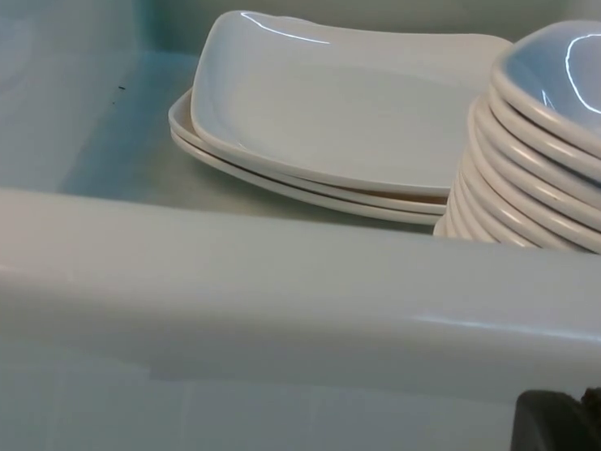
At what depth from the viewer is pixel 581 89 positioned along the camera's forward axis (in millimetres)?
267

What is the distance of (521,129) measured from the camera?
8.16 inches

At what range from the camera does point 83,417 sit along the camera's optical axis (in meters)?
0.185

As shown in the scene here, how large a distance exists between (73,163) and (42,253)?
0.327 metres

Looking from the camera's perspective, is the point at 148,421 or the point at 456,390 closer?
the point at 456,390

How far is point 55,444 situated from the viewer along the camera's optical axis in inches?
7.73

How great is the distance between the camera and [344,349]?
0.427 feet

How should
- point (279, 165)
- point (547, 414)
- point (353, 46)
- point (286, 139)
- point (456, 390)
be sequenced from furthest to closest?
point (353, 46) > point (286, 139) > point (279, 165) > point (456, 390) > point (547, 414)

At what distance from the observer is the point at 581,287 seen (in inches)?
5.46

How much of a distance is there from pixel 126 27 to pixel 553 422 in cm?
50.2

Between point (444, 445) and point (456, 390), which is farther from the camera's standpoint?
point (444, 445)

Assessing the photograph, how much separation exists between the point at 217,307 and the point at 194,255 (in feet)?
0.041

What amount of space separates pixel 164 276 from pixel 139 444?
77mm

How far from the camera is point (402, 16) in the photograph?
591 mm

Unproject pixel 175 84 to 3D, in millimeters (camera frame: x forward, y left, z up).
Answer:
(554, 94, 105)

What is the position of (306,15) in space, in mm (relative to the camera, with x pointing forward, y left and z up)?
(593, -4, 167)

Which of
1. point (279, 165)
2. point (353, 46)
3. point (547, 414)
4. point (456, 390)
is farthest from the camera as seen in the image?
point (353, 46)

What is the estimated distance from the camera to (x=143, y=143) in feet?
1.553

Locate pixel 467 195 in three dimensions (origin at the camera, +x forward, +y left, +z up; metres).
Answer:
(0.225, -0.051, 0.009)

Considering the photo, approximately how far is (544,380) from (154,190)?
331mm

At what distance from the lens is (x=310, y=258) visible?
138mm

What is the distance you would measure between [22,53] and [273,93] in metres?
0.183

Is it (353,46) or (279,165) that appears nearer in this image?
(279,165)
